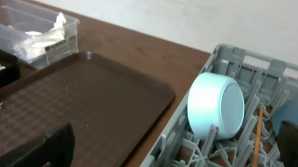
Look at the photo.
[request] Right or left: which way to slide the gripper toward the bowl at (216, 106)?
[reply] right
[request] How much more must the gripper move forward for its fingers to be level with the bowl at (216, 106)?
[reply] 17.0 cm
